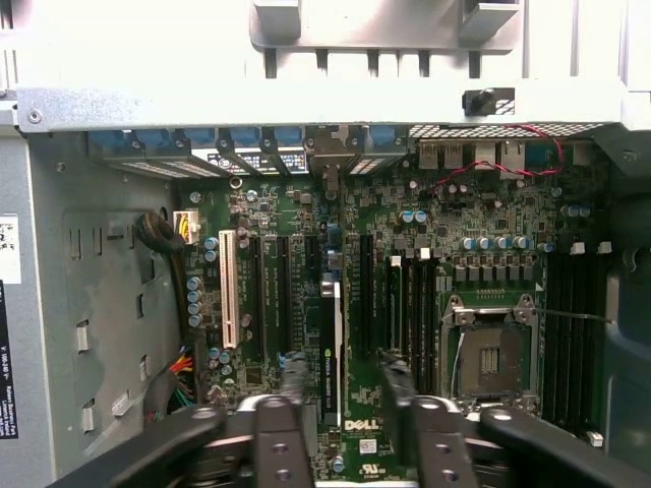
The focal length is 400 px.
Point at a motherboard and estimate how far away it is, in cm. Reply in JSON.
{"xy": [414, 259], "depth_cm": 29.5}
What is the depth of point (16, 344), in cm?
15.7
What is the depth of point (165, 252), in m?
0.24
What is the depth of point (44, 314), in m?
0.16
